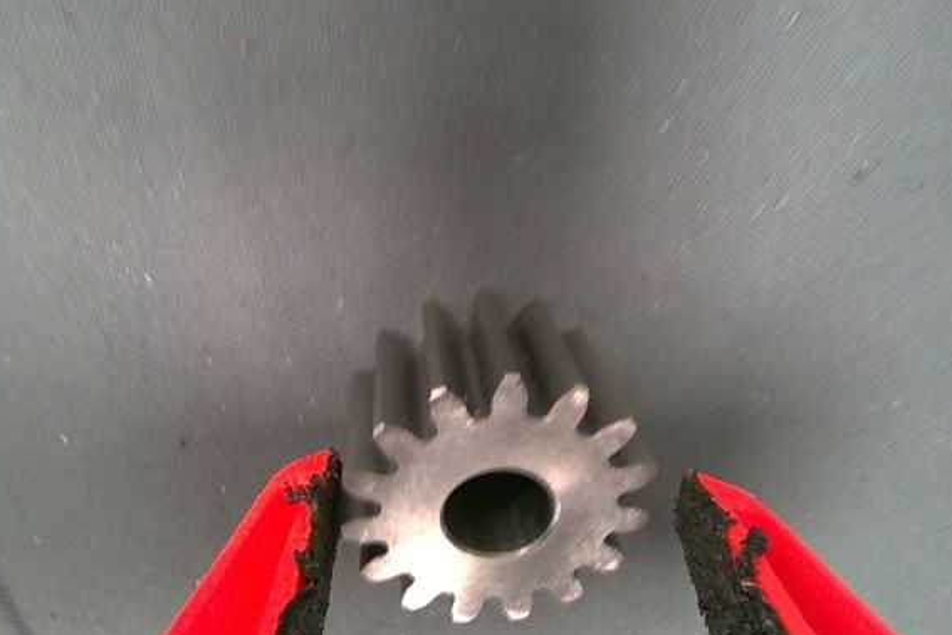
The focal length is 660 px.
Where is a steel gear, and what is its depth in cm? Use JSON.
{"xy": [528, 442], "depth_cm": 8.0}
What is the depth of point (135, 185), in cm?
8.6
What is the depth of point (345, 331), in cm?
9.9
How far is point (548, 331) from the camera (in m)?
0.093
